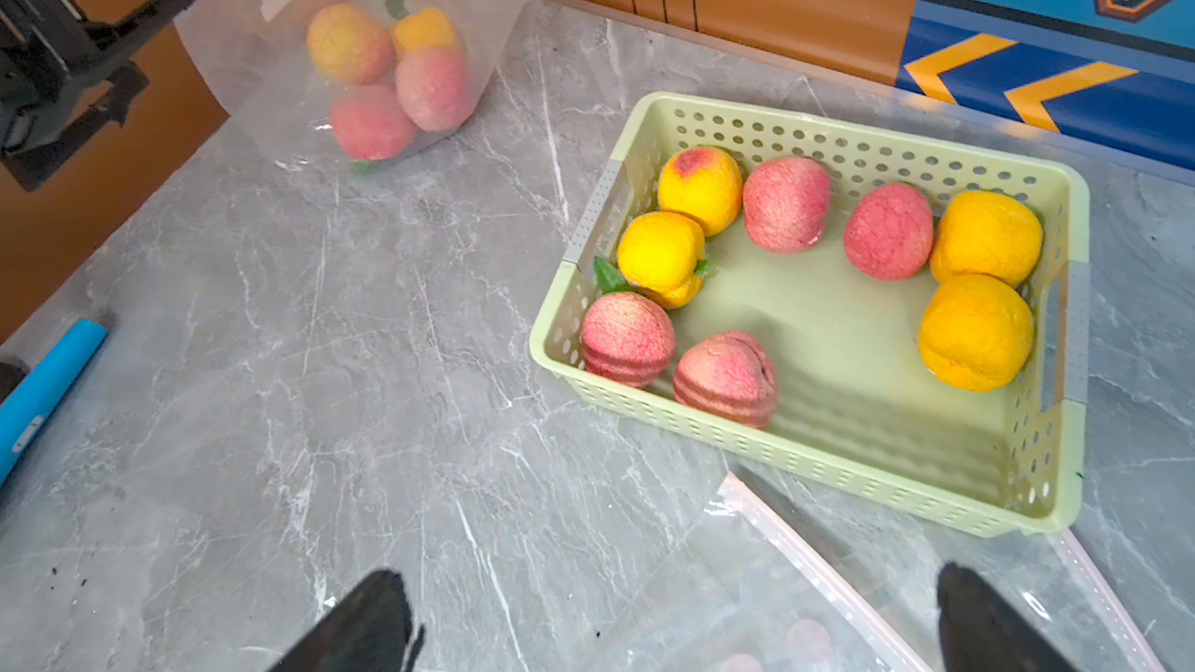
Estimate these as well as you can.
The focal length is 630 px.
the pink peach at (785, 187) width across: 5.6cm
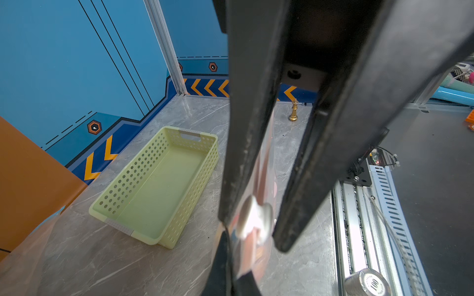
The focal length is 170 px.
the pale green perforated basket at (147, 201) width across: 21.9cm
